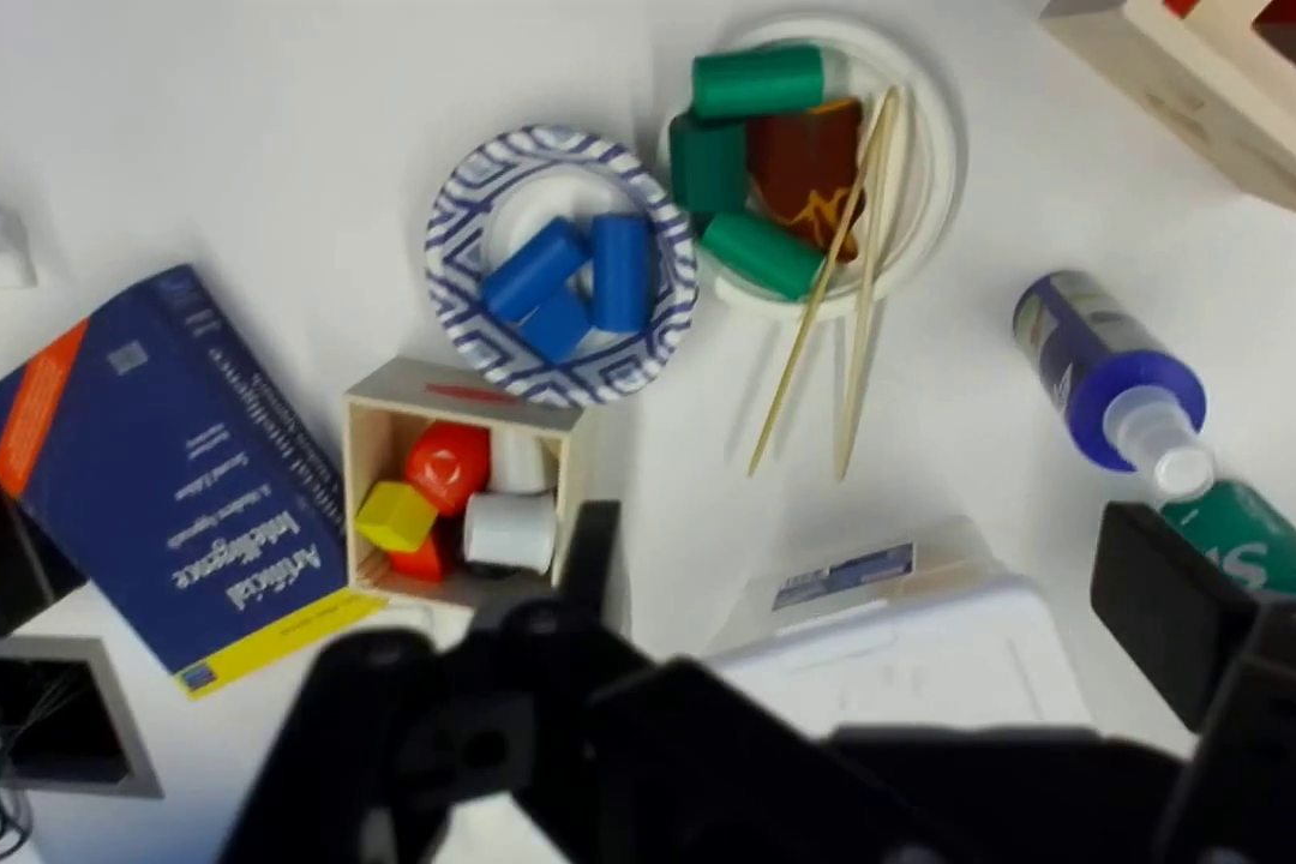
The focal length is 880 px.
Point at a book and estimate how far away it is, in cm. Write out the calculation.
Location: (168, 468)
Endpoints: (64, 335), (289, 652)
Apparent size = √((289 − 64)² + (652 − 335)²) = 389 px
True size ≈ 24.2 cm
Distance = focal length × true size / apparent size = 880 × 24.2 / 389 = 54.7 cm
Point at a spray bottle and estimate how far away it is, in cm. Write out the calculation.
Location: (1105, 361)
Endpoints: (1073, 438), (1159, 343)
Apparent size = √((1159 − 1073)² + (438 − 343)²) = 128 px
True size ≈ 5.0 cm
Distance = focal length × true size / apparent size = 880 × 5.0 / 128 = 34.4 cm
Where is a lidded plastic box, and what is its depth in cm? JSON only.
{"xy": [915, 671], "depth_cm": 43.3}
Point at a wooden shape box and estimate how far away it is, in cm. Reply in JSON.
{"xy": [1275, 133], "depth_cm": 30.6}
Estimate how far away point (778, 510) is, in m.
0.553
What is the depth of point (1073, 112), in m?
0.444
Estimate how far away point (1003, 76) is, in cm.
44.2
